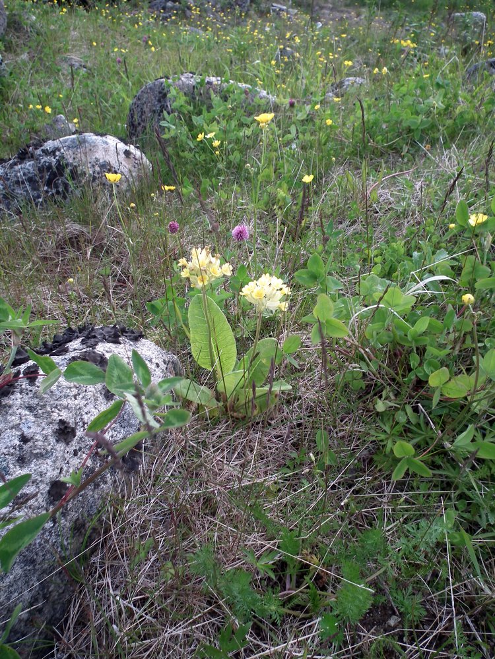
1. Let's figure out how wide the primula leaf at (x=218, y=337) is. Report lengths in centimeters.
5.0 cm
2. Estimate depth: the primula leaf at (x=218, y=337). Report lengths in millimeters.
650 mm
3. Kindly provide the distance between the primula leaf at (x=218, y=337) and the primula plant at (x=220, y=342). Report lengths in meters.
0.007 m
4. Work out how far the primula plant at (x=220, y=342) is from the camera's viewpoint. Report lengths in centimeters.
65.2 cm
